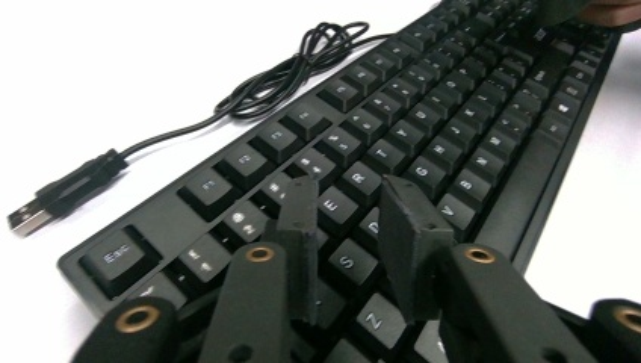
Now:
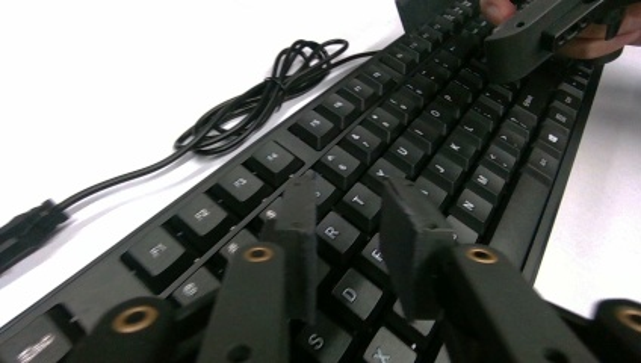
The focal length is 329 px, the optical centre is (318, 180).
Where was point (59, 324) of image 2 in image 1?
[133, 238]
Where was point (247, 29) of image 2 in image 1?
[274, 14]
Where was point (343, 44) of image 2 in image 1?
[364, 26]
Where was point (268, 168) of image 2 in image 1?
[299, 125]
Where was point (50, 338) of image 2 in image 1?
[126, 247]
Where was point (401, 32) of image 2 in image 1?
[420, 15]
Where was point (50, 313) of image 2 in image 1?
[125, 230]
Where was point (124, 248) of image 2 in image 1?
[180, 185]
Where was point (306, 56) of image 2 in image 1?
[329, 37]
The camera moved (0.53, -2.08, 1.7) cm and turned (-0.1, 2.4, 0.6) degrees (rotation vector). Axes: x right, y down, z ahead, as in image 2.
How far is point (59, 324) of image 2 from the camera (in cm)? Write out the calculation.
In image 1: (133, 238)
Lens distortion: small
Without the rotation = (133, 238) rotated by (0.1, -2.4, -0.6) degrees = (115, 241)
Disparity in y = 241 − 324 = -83 px
Pixels from centre = 241 − 180 = 61 px
Depth = (focal length × move down − pixels from centre × move ahead) ÷ disparity = (329 × (-2.08) − 61 × 1.7) ÷ (-83) = (-684.32 − 103.7) ÷ (-83) = -788.02 ÷ (-83) = 9.5 cm
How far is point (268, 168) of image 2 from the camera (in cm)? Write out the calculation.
In image 1: (299, 125)
Lens distortion: small
Without the rotation = (299, 125) rotated by (0.1, -2.4, -0.6) degrees = (285, 124)
Disparity in y = 124 − 168 = -44 px
Pixels from centre = 124 − 180 = -56 px
Depth = (focal length × move down − pixels from centre × move ahead) ÷ disparity = (329 × (-2.08) − (-56) × 1.7) ÷ (-44) = (-684.32 − (-95.2)) ÷ (-44) = -589.12 ÷ (-44) = 13.4 cm
